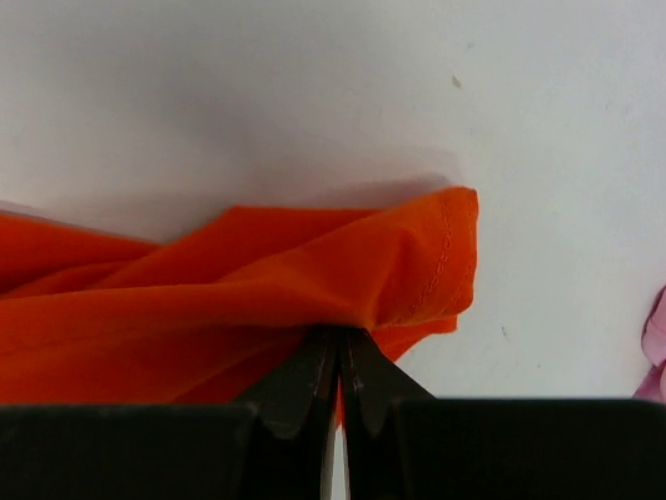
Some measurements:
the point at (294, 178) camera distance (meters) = 0.14
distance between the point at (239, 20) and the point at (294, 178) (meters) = 0.04
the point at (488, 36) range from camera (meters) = 0.15
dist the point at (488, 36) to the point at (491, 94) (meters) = 0.02
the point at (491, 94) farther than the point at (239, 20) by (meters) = 0.05
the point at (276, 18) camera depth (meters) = 0.12
